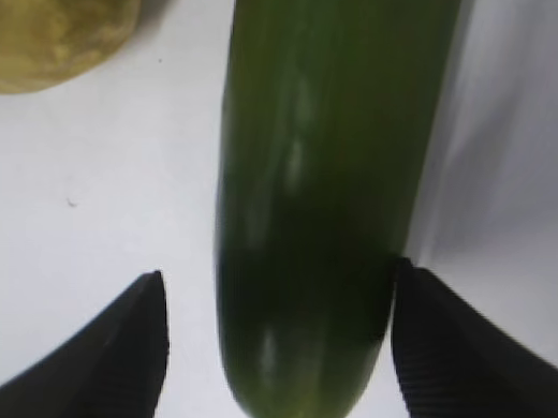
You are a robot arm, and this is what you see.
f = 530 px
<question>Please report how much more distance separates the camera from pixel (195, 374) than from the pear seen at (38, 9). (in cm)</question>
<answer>6.1 cm</answer>
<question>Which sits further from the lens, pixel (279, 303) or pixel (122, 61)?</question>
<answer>Pixel (122, 61)</answer>
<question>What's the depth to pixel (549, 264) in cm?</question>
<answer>13.2 cm</answer>
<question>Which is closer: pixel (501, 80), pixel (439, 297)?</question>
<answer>Pixel (439, 297)</answer>
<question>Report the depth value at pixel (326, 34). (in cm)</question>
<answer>10.1 cm</answer>
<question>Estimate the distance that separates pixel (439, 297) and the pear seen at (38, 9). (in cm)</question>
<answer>10.3 cm</answer>
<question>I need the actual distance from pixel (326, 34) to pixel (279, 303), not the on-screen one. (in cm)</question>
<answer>5.8 cm</answer>
